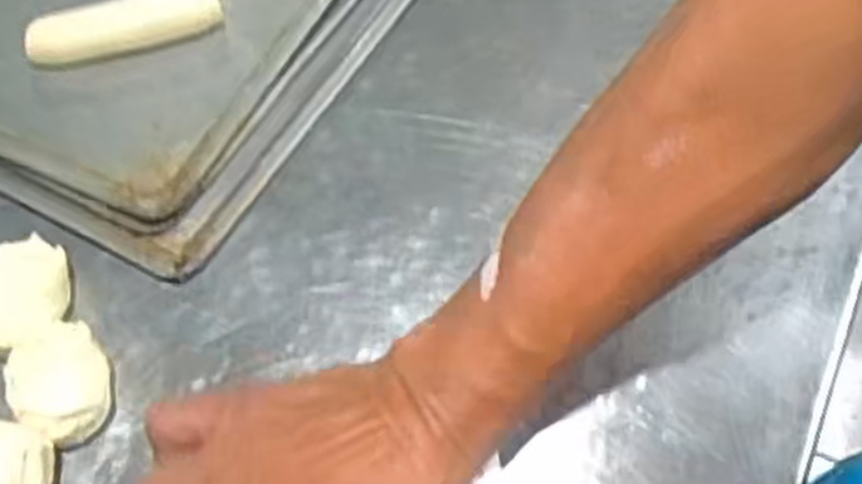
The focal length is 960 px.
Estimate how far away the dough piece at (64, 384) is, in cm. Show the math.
Edges: (60, 322), (60, 449)
Physical size ≈ 5.5 cm
Size in the image = 449 − 322 = 127 px
Distance = focal length × physical size / size in the image = 960 × 5.5 / 127 = 41.6 cm
